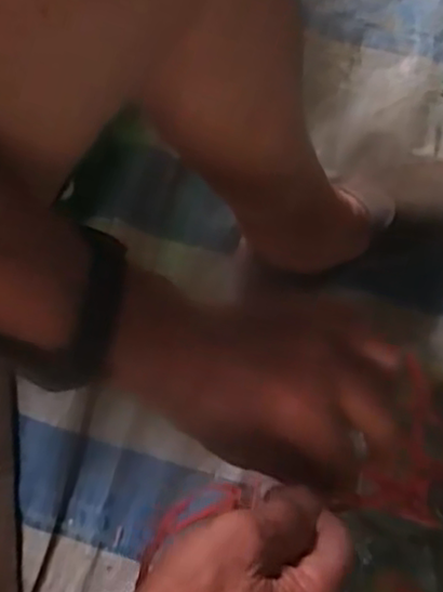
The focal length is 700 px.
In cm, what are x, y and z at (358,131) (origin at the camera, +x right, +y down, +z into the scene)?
(14.6, -17.6, 73.0)

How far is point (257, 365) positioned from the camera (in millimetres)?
347

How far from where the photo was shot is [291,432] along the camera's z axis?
34.7 centimetres

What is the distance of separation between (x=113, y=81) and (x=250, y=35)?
3.55 inches

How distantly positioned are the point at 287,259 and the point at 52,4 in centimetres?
37.5

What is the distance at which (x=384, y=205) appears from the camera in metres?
0.635

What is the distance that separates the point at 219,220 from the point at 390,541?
1.143ft

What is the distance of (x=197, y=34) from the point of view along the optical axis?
338 millimetres

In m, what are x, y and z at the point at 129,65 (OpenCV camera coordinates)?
(-0.043, -0.108, 0.323)

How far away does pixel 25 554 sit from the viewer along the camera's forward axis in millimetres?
651

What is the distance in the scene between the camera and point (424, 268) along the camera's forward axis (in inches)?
26.77

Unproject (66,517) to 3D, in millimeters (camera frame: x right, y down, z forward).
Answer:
(-140, 199, 660)

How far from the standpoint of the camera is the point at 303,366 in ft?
1.145

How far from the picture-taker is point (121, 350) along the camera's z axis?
1.128ft

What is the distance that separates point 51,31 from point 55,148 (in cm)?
5.5

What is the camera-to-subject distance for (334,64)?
0.757 metres

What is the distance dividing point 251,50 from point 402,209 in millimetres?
305

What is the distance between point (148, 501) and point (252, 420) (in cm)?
34.5
